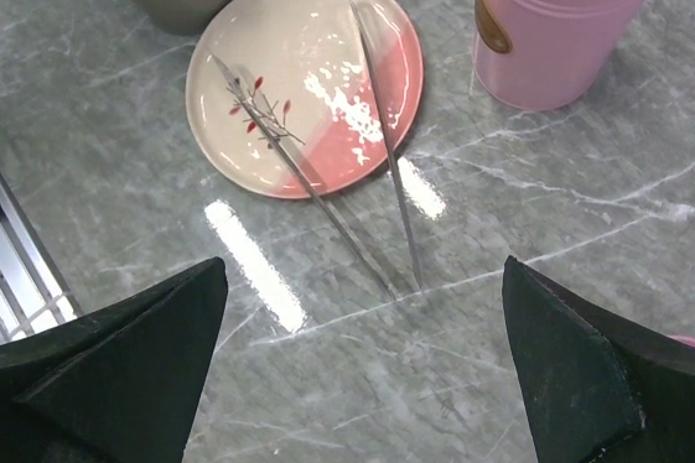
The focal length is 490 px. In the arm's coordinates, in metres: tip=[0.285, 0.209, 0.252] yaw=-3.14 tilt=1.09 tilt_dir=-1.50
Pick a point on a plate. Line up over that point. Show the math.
Plate: pixel (288, 38)
Going straight down, the gripper lands at: (419, 297)
Gap right in the image ≈ -0.112 m
Gap up in the image ≈ 0.225 m
Image right, in the arm's axes = (cos(yaw), sin(yaw)) = (cos(-3.14), sin(-3.14)) = (-1.000, -0.002)
Image up, in the arm's axes = (-sin(yaw), cos(yaw)) = (0.002, -1.000)
Move = gap right * image right + gap up * image up = -0.112 * (-1.000, -0.002) + 0.225 * (0.002, -1.000) = (0.112, -0.225) m
Goal = tip + move = (0.285, 0.209) + (0.112, -0.225) = (0.397, -0.016) m
Distance to move = sqrt(0.112^2 + (-0.225)^2) = 0.251 m
Lined up already (within 0.02 m)? 0.251 >= 0.02, so no
